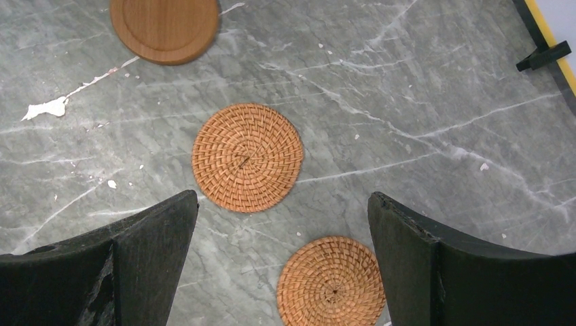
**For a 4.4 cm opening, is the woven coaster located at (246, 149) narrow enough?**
no

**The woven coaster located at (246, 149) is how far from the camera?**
roughly 26.6 cm

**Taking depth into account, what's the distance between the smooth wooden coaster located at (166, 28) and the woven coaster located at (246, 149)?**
roughly 12.6 cm

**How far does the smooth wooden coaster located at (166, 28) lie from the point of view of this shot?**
roughly 25.6 cm

